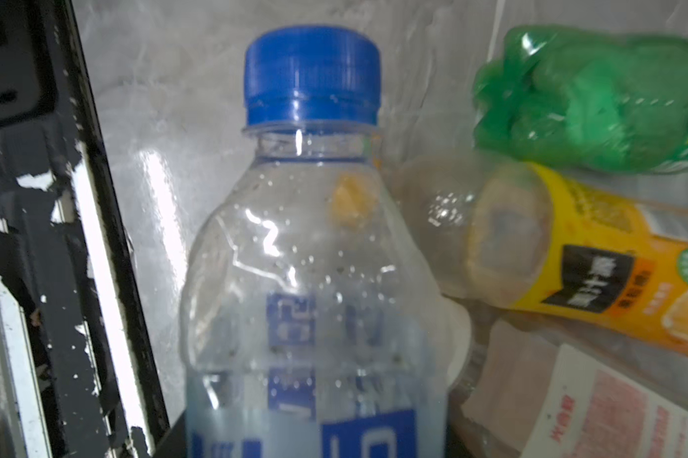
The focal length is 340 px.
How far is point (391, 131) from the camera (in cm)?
19.3
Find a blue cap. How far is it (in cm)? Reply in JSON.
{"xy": [313, 67], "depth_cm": 7.1}
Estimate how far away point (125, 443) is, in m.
0.17
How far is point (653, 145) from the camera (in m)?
0.15
